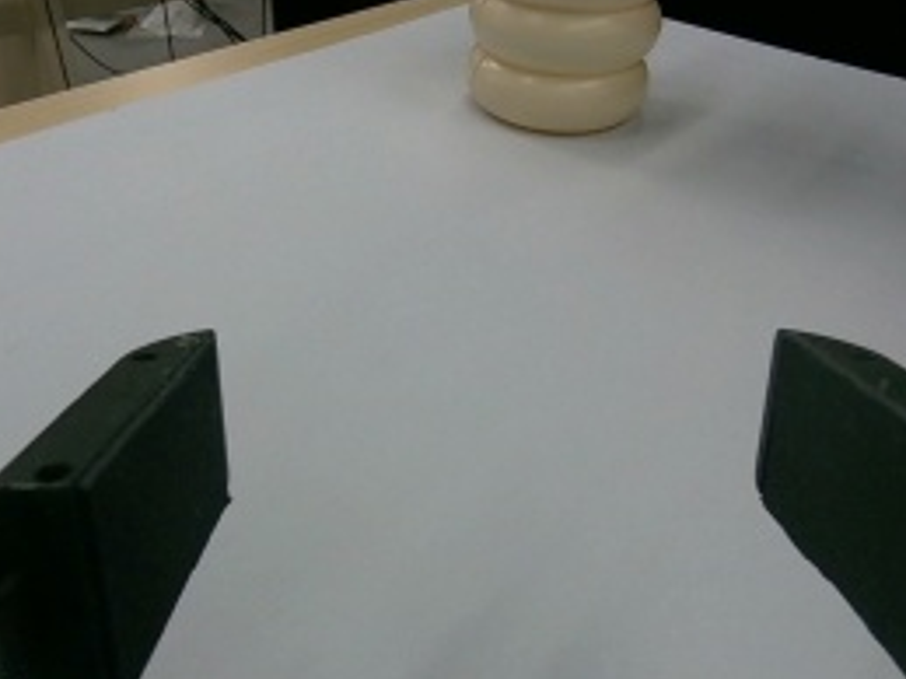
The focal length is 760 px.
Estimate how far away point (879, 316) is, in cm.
30.5
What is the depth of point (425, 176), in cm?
37.7
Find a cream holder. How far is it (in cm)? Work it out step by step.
Location: (564, 12)
Edge pixels: (470, 14), (658, 25)
Size in the image = √((658 − 470)² + (25 − 14)²) = 188 px
True size ≈ 9.9 cm
Distance from the camera = focal length × true size ÷ size in the image = 760 × 9.9 ÷ 188 = 40.0 cm
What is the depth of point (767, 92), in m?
0.498
